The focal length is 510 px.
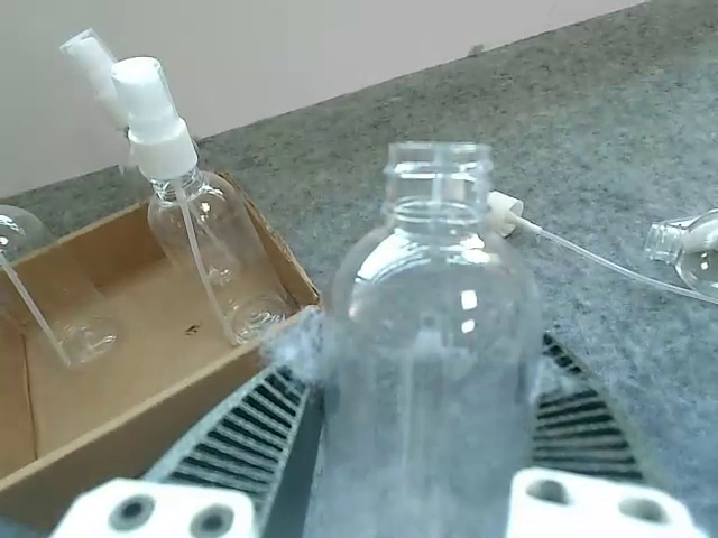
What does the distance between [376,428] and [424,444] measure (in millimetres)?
10

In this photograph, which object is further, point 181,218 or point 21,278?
point 21,278

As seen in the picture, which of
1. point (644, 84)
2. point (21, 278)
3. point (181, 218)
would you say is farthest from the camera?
point (644, 84)

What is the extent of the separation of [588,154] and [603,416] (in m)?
0.280

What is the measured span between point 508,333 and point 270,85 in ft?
1.244

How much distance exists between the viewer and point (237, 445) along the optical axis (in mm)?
94

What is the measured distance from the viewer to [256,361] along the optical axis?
22.5 centimetres

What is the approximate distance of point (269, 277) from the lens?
0.275 meters

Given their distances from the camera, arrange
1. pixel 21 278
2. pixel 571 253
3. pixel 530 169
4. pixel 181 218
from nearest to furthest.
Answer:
pixel 181 218 → pixel 21 278 → pixel 571 253 → pixel 530 169

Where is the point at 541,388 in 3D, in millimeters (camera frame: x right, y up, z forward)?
(37, -25, 104)

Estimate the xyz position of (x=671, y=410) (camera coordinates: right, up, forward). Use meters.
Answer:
(0.129, -0.059, 0.209)

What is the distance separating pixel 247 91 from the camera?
42.5 cm

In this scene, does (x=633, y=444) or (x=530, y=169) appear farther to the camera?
(x=530, y=169)

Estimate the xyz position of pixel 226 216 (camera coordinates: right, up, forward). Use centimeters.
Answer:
(-5.8, 2.2, 22.1)

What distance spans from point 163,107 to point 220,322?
121 millimetres

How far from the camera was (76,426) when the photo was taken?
0.827 ft

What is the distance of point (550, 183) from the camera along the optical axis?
12.56 inches

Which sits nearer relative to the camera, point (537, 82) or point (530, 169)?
point (530, 169)

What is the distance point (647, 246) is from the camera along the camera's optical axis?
0.271 metres

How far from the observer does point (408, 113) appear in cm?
40.7

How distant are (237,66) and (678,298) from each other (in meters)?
0.349

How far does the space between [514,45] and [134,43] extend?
1.042 feet

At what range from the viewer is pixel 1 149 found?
0.404 meters
